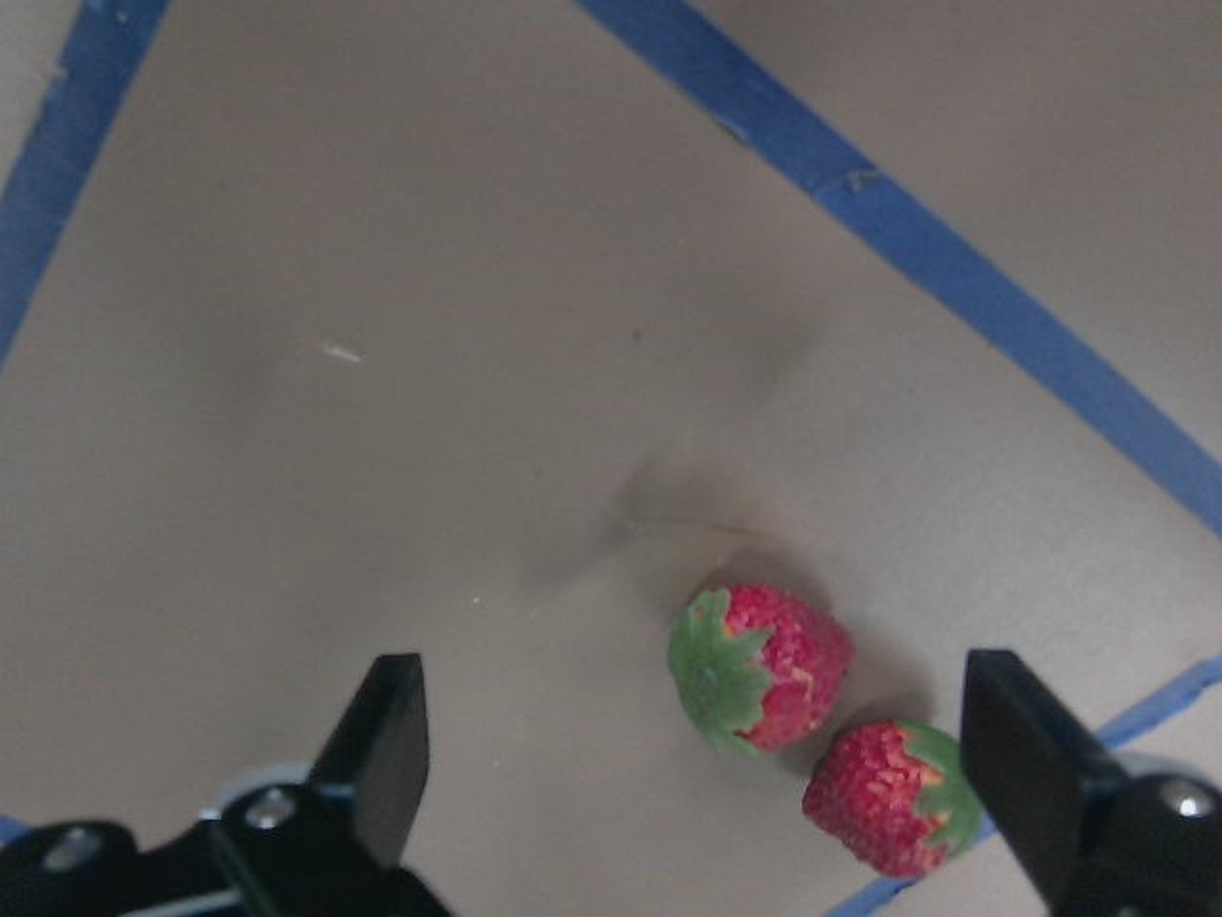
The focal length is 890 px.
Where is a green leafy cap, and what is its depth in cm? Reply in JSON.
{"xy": [722, 679], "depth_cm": 16.1}
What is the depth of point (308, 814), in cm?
9.9
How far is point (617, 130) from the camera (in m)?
0.13
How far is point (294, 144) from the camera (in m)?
0.13
